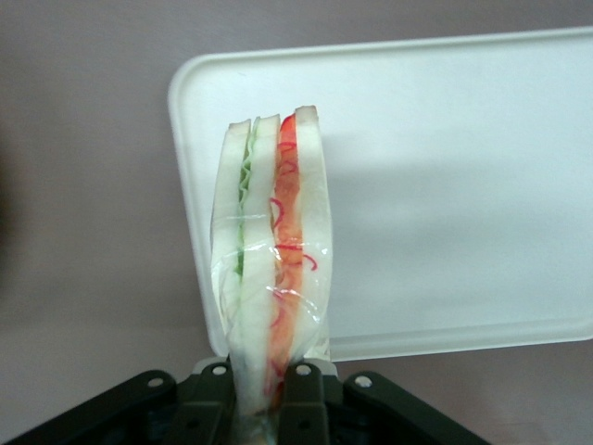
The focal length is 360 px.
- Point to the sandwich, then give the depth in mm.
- 272,268, 132mm
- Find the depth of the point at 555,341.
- 345mm
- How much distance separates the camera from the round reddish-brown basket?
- No round reddish-brown basket in this image
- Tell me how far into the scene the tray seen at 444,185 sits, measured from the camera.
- 295mm
